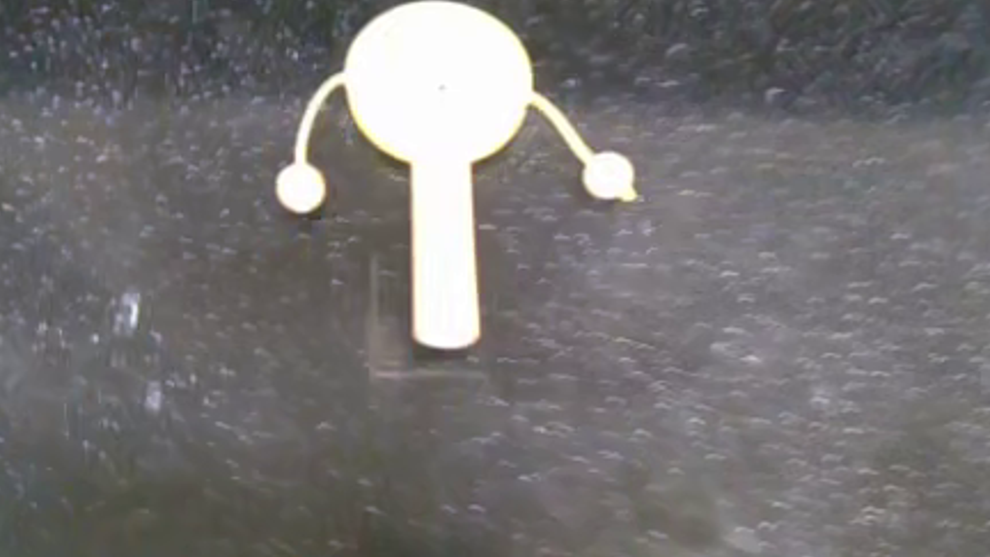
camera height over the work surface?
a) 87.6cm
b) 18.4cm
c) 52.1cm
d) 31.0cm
b) 18.4cm
